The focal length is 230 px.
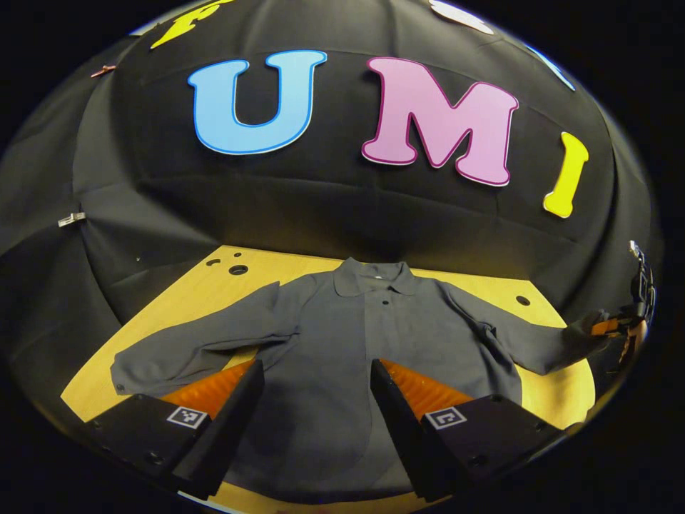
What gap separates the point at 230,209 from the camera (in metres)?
0.564

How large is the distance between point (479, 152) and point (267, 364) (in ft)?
2.003

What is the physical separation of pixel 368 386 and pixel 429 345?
0.488 ft

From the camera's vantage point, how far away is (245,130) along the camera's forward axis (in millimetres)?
402

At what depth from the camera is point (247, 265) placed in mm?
610

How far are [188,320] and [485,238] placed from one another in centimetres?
73.6

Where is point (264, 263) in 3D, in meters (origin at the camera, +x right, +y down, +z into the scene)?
(-0.226, 0.019, 0.634)

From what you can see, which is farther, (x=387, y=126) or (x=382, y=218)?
(x=382, y=218)

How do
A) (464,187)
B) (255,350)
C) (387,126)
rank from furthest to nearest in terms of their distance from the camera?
(464,187) > (387,126) > (255,350)

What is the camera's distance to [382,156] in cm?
43.0

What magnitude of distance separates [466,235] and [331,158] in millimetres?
394

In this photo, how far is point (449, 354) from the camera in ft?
1.119

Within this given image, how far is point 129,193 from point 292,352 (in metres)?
0.748

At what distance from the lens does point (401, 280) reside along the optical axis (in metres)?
0.558

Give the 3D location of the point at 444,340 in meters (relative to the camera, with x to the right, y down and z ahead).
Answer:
(0.199, 0.176, 0.379)

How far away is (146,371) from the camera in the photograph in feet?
0.719

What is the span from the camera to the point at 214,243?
2.195 feet

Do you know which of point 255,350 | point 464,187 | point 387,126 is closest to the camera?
point 255,350

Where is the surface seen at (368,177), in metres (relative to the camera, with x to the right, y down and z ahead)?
(0.060, -0.196, 0.470)

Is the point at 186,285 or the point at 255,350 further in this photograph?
the point at 186,285

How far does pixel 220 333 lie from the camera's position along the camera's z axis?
32.8cm

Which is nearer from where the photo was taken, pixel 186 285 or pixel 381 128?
pixel 381 128

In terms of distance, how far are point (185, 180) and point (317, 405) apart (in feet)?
2.197
